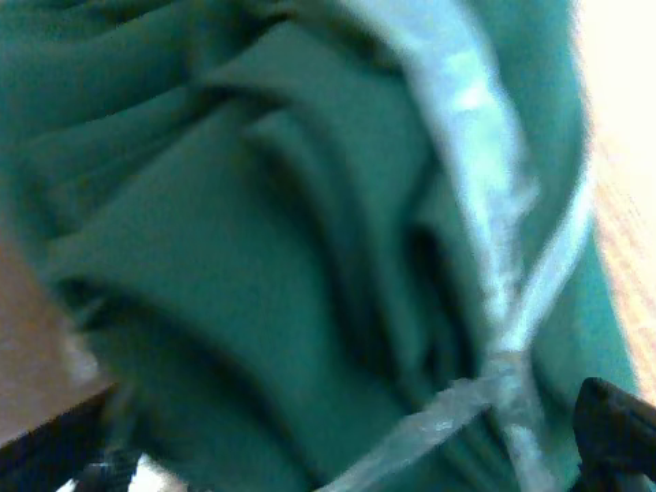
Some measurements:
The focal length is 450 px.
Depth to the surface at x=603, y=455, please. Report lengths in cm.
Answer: The surface at x=603, y=455 sits about 8.2 centimetres away.
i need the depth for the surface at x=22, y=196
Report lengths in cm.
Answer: Looks like 8.0 centimetres.
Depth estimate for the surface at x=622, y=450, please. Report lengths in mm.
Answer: Approximately 76 millimetres.
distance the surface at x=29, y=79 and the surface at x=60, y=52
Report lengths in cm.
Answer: It comes to 0.7 centimetres.
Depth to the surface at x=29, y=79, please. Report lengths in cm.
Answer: About 8.0 centimetres.
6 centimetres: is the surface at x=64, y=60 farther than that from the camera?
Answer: yes
